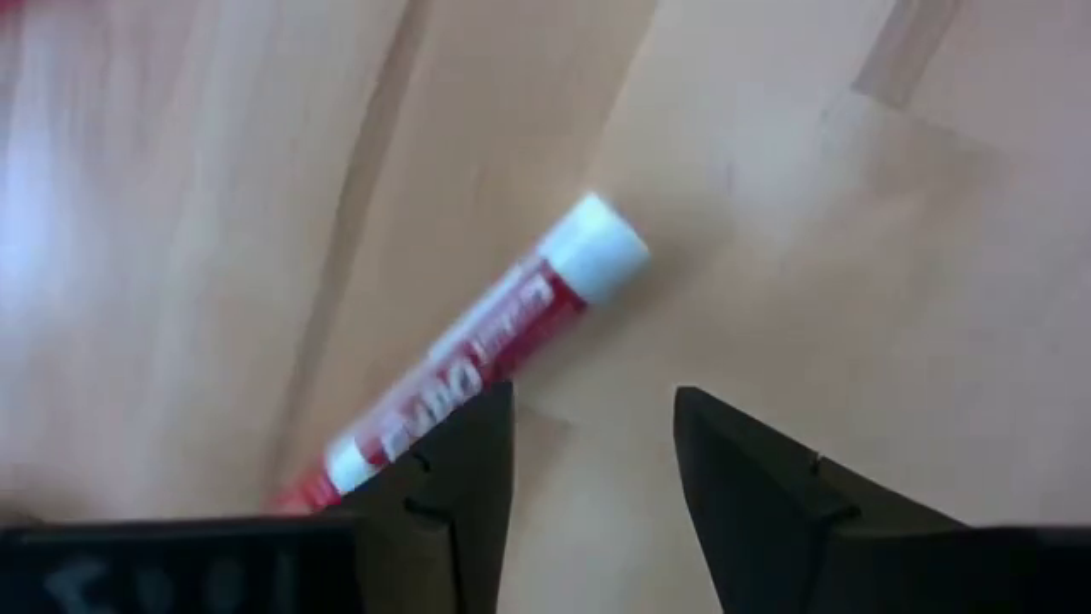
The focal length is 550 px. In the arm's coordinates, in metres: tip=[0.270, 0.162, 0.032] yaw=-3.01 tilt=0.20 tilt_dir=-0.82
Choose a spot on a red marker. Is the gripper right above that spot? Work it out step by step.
Red marker: pixel (486, 348)
Spot straight below the gripper: (604, 372)
Gap right in the image ≈ -0.025 m
Gap up in the image ≈ 0.009 m
Image right, in the arm's axes = (cos(yaw), sin(yaw)) = (cos(-3.01), sin(-3.01)) = (-0.991, -0.131)
Image up, in the arm's axes = (-sin(yaw), cos(yaw)) = (0.131, -0.991)
Move = gap right × image right + gap up × image up = -0.025 × (-0.991, -0.131) + 0.009 × (0.131, -0.991) = (0.026, -0.006) m
Goal = tip + move = (0.270, 0.162) + (0.026, -0.006) = (0.296, 0.156) m
Length of the move = √(0.026² + (-0.006)²) = 0.027 m
Lined up (within 0.02 m)? 0.027 ≥ 0.02, so no
